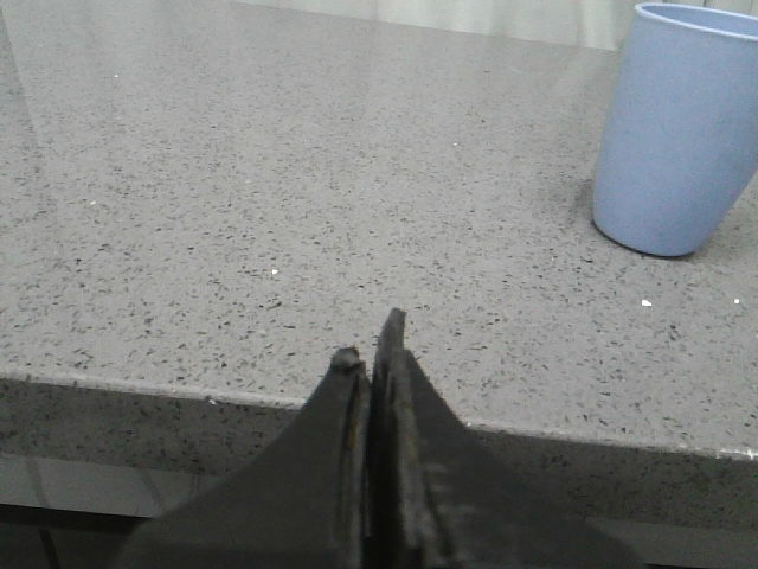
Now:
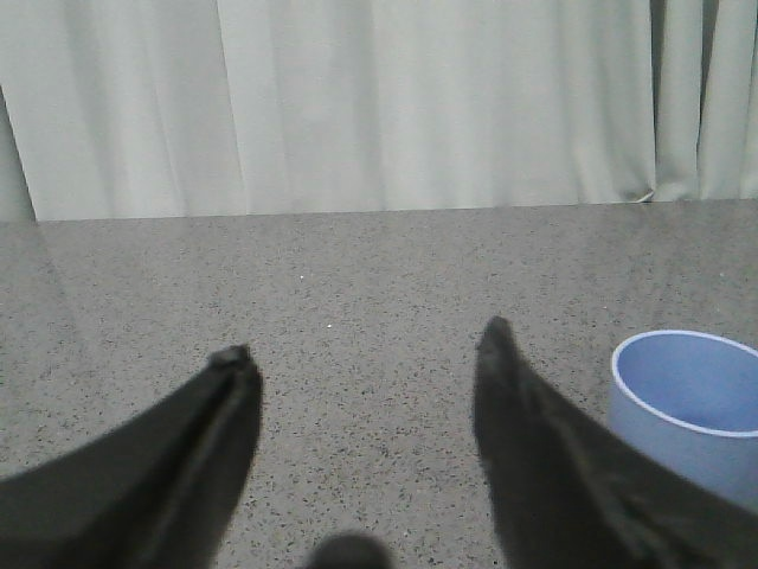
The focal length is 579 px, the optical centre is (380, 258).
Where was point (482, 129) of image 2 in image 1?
out of view
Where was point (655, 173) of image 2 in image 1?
hidden
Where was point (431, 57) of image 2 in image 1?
out of view
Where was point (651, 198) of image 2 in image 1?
hidden
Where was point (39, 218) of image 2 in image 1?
out of view
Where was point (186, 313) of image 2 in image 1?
[152, 48]
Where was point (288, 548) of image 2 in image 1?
[251, 195]
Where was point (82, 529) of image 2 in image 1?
on the gripper
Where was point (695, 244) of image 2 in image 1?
hidden
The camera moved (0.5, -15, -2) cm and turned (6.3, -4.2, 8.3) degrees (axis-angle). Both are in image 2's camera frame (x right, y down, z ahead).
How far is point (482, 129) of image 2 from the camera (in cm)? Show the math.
Same point in image 1: out of view, so can't triangulate
Depth by eye ≈ 72.2 cm
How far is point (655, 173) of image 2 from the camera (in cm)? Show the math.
Same point in image 1: hidden, so can't triangulate
Depth by eye ≈ 73.6 cm
